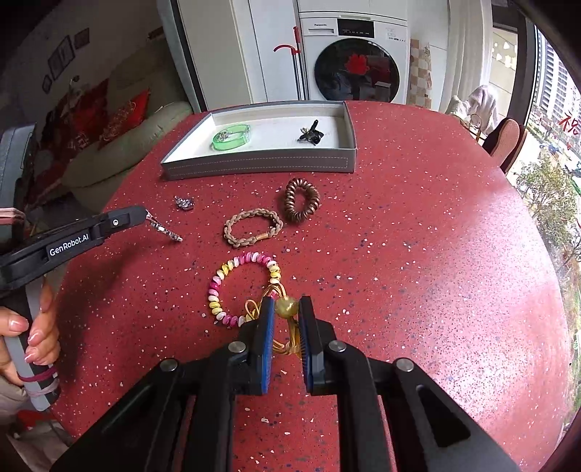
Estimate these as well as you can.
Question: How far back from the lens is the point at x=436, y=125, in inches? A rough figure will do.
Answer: Depth: 14 in.

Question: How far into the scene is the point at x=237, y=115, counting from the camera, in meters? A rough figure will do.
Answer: Estimated at 0.42 m.

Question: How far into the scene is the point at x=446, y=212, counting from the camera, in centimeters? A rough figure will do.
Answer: I'd say 22 cm.

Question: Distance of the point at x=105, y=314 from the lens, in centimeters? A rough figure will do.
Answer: 19 cm from the camera.

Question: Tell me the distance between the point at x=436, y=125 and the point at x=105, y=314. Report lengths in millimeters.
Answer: It's about 674 mm.

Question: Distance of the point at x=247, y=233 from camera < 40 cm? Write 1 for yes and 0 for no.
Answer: 1

